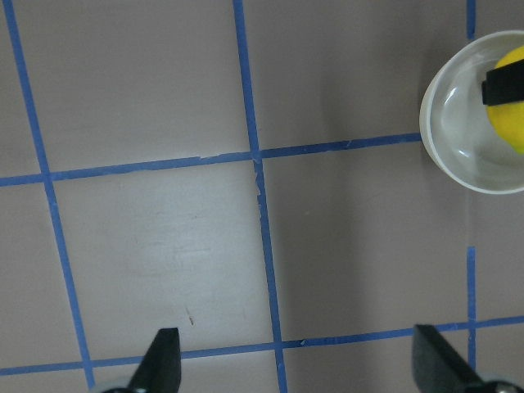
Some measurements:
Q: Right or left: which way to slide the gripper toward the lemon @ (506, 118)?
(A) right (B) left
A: (A)
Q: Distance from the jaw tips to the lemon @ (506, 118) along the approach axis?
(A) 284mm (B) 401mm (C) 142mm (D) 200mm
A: (D)
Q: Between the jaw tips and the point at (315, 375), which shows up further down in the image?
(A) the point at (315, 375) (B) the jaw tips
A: (A)
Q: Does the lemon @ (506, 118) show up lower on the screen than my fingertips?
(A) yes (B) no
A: (B)
